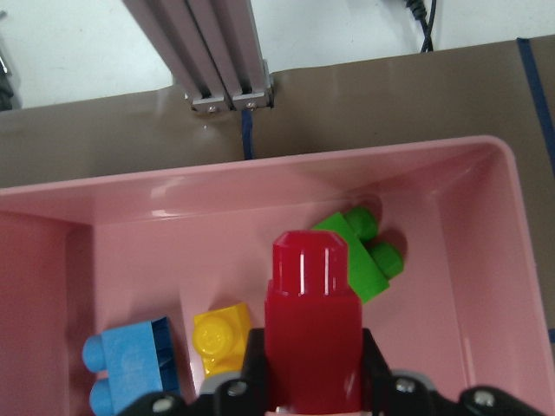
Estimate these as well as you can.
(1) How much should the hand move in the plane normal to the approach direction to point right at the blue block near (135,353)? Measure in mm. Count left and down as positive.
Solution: [+112, +56]
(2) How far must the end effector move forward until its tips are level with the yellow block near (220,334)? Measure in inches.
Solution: 3.7
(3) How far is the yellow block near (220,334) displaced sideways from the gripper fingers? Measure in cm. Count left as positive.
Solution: +5.0
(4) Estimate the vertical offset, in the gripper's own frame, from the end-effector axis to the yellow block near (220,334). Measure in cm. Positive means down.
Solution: +3.4
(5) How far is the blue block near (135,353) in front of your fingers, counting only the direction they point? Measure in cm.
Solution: 11.4
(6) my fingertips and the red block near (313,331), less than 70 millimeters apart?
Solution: Yep.
